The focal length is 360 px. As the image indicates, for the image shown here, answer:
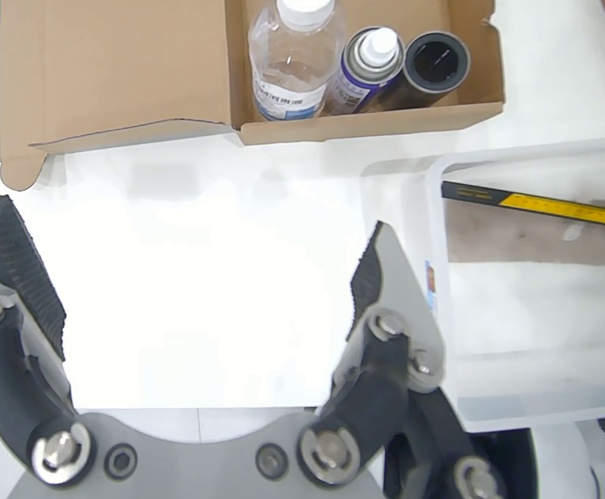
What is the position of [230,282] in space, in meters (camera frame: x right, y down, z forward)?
(-0.073, 0.035, 0.369)

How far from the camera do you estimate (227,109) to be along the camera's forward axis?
0.288m

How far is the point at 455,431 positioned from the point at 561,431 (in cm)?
93.2

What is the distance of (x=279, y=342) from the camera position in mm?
379

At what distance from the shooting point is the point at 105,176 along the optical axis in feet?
1.143

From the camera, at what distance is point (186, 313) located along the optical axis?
369 mm

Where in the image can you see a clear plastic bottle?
(298, 45)

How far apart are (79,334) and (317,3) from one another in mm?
389

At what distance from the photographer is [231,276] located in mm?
369

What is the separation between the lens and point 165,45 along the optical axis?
290 mm

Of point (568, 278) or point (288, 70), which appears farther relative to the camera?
point (568, 278)

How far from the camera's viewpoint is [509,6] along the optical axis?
0.366 metres

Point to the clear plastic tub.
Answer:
[539, 395]

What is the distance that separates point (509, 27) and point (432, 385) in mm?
404

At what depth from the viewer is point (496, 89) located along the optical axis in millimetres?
313

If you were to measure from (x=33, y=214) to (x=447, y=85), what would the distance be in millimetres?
429

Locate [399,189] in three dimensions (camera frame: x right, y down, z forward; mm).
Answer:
(93, -59, 373)

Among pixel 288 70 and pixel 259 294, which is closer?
pixel 288 70

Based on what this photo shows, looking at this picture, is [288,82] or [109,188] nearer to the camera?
[288,82]
